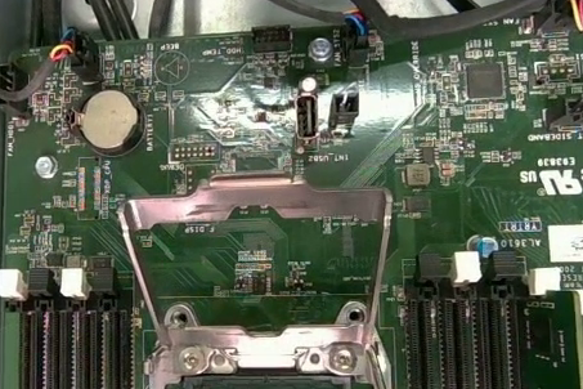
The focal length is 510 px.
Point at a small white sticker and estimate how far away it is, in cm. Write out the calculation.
Position in the image: (572, 242)
Endpoints: (570, 226), (572, 262)
Apparent span = sqrt((572 - 570)^2 + (262 - 226)^2) = 36 px
Physical span ≈ 1.1 cm
Distance from the camera = focal length * physical span / apparent span = 510 * 1.1 / 36 = 15.6 cm
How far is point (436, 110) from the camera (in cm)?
16.3
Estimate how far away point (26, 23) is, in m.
0.194
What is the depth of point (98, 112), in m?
0.170
